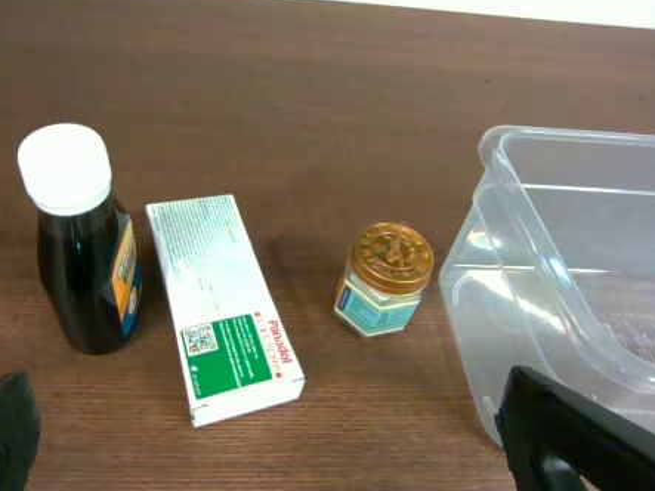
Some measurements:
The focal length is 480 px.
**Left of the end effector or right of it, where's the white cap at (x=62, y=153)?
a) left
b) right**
a

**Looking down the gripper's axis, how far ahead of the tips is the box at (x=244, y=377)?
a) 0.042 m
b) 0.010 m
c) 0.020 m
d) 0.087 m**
d

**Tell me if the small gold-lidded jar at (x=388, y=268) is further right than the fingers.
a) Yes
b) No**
a

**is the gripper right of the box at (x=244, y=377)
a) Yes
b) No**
a

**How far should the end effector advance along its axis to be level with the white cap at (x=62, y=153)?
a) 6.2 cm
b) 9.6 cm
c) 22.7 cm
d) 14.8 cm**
b

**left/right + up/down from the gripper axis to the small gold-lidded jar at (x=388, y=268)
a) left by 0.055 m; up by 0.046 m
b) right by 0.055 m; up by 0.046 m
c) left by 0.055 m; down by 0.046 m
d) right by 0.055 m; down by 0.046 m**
d

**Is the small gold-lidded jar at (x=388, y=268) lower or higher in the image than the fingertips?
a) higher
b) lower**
a

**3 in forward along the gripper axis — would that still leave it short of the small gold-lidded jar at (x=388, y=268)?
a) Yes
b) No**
a

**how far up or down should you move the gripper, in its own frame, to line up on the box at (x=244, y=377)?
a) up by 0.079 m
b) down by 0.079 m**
b

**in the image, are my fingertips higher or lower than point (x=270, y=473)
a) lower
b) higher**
b

